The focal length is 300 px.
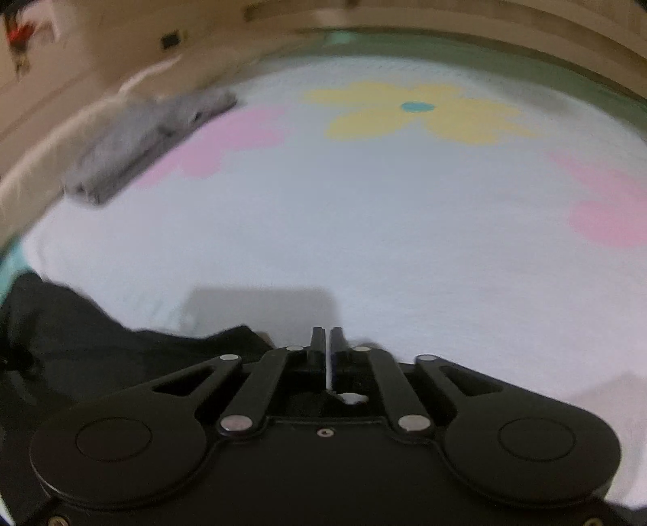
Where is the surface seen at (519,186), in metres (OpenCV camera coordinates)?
(0.187, -0.077, 0.245)

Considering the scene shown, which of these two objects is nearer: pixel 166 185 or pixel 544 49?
pixel 166 185

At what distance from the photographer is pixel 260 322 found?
0.625 ft

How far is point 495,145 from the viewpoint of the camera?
0.30 metres

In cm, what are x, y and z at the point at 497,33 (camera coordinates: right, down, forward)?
(52.2, -71.2, 61.4)

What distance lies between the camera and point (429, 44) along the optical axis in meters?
0.66

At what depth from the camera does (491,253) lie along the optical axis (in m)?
0.20

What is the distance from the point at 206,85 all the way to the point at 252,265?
648 mm

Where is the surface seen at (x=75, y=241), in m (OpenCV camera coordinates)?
(-0.324, -0.031, 0.291)

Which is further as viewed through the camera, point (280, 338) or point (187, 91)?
point (187, 91)

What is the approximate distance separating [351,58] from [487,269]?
0.66m

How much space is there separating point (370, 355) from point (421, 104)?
417 mm

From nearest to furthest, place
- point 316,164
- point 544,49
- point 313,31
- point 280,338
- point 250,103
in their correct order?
1. point 280,338
2. point 316,164
3. point 250,103
4. point 544,49
5. point 313,31

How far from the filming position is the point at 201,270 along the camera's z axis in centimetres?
22.8

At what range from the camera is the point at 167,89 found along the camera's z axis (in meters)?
0.56

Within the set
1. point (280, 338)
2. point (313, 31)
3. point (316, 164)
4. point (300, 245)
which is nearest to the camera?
point (280, 338)

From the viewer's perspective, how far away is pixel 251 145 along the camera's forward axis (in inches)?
14.11

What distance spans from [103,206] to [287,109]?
0.31 meters

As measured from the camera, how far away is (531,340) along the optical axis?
152 mm

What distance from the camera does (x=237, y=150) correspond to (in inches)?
13.97

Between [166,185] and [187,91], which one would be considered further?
[187,91]

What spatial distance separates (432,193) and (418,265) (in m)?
0.09

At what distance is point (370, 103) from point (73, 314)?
1.472ft
